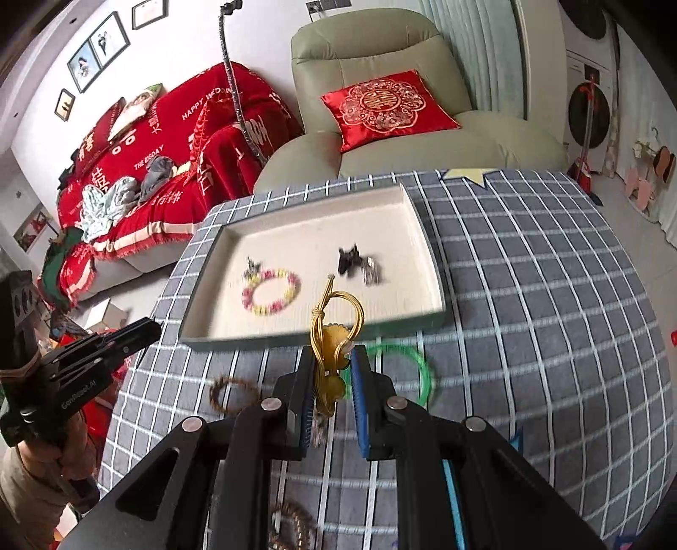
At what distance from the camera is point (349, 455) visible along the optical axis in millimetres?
183

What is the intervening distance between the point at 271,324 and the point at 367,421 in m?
0.23

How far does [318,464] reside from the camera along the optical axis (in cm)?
18.3

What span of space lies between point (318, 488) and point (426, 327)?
0.17 metres

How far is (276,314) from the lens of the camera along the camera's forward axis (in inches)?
11.36

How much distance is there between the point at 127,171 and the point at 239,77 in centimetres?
100.3

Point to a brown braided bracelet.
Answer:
(230, 393)

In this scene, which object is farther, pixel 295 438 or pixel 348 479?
pixel 348 479

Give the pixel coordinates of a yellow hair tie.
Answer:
(336, 321)

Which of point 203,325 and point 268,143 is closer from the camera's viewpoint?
point 203,325

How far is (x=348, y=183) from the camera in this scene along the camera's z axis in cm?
42.9

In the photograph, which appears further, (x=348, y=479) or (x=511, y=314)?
(x=511, y=314)

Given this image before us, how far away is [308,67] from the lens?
85.0 centimetres

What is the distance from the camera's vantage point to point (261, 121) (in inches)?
39.94

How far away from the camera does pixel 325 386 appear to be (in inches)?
4.46

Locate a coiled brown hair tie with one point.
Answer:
[295,525]

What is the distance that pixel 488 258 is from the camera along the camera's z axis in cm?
26.0

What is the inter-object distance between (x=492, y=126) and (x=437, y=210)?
2.094ft

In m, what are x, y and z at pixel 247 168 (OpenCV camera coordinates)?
(-0.295, -0.423, 0.809)

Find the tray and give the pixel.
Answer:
(427,236)

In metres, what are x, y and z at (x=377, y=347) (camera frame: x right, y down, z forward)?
(0.042, 0.053, 0.231)
